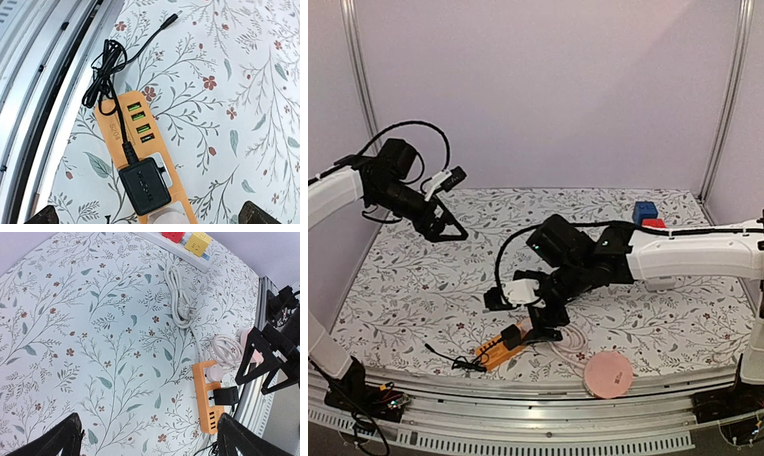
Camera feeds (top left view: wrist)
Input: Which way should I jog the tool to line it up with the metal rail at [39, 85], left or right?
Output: It's left for the metal rail at [39, 85].
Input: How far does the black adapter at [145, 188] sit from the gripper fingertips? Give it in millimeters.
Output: 40 mm away.
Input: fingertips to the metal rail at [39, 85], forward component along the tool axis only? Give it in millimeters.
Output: 142 mm along the approach axis.
